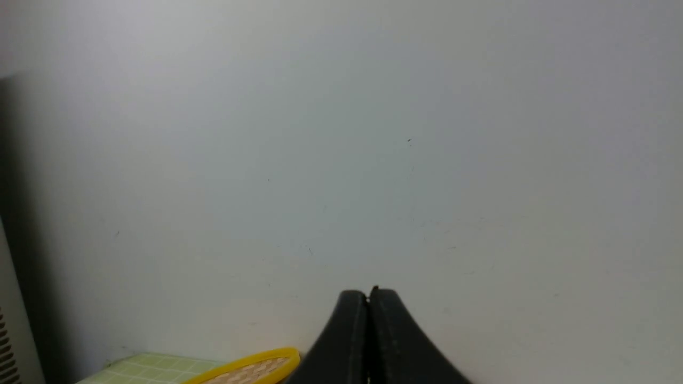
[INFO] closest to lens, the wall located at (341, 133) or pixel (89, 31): The wall located at (341, 133)
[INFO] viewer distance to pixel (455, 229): 697 millimeters
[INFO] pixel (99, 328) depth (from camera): 1143 millimeters
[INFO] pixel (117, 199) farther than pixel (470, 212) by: 333 millimeters
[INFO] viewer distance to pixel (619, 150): 585 millimeters
